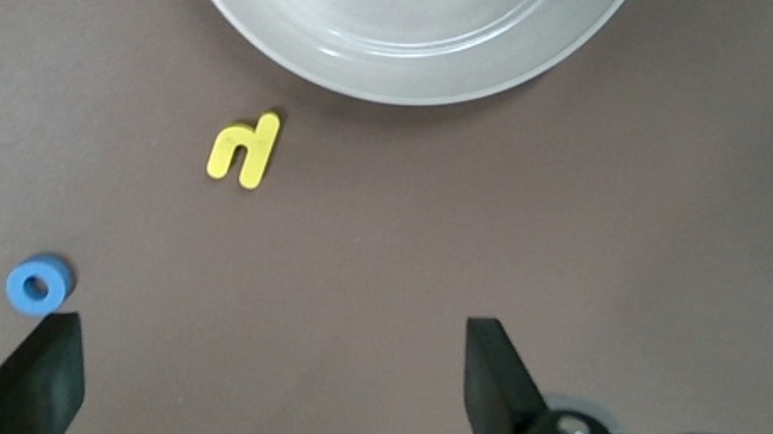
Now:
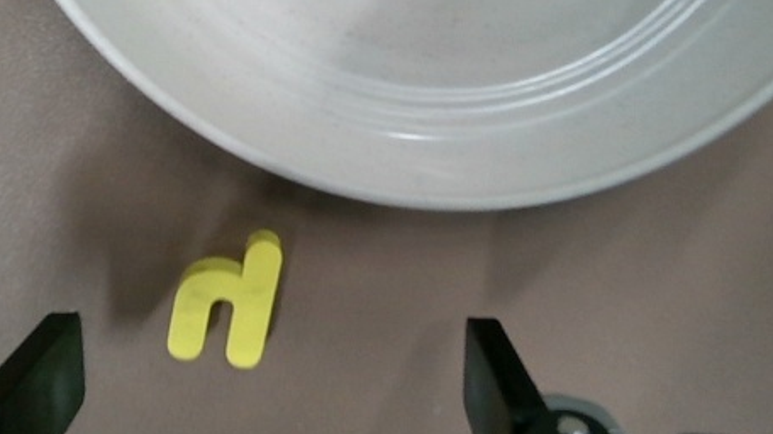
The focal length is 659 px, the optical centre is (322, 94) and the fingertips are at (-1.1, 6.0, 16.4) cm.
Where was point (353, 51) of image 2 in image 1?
[335, 14]
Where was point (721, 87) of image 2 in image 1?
[564, 34]
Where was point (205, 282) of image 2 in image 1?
[233, 132]
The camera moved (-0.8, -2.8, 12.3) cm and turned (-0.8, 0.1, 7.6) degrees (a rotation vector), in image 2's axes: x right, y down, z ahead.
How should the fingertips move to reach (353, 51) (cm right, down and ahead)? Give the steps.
Same point in image 1: (335, 14)
Lens distortion: small
Without the rotation = (335, 14) rotated by (0.8, -0.1, -7.6) degrees = (323, 4)
Shift in y = 4 − 51 = -47 px
Pixels from centre = 4 − 94 = -90 px
Depth = (focal length × move down − pixels from centre × move ahead) / shift = (659 × (-2.8) − (-90) × 12.3) / (-47) = (-1845.2 − (-1107)) / (-47) = -738.2 / (-47) = 15.7 cm
Right of the camera = (x − centre x) × depth / focal length = (353 − 322) × 15.7 / 659 = 0.7 cm
Down from the camera = (y − centre y) × depth / focal length = (51 − 94) × 15.7 / 659 = -1.0 cm
Offset = (right, down, depth) − fingertips = (0.7, -1.0, 15.7) − (-1.1, 6.0, 16.4) = (1.8, -7.0, -0.7) cm
Would the fingertips close on that exact spot? no
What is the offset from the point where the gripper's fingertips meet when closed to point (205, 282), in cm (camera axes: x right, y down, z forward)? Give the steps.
Same point in image 1: (233, 132)
Lens distortion: small
Without the rotation = (233, 132) rotated by (0.8, -0.1, -7.6) degrees = (237, 134)
Shift in y = 134 − 282 = -148 px
Pixels from centre = 134 − 94 = 40 px
Depth = (focal length × move down − pixels from centre × move ahead) / shift = (659 × (-2.8) − 40 × 12.3) / (-148) = (-1845.2 − 492) / (-148) = -2337.2 / (-148) = 15.8 cm
Right of the camera = (x − centre x) × depth / focal length = (205 − 322) × 15.8 / 659 = -2.8 cm
Down from the camera = (y − centre y) × depth / focal length = (282 − 94) × 15.8 / 659 = 4.5 cm
Offset = (right, down, depth) − fingertips = (-2.8, 4.5, 15.8) − (-1.1, 6.0, 16.4) = (-1.7, -1.5, -0.6) cm
Would the fingertips close on that exact spot? maybe
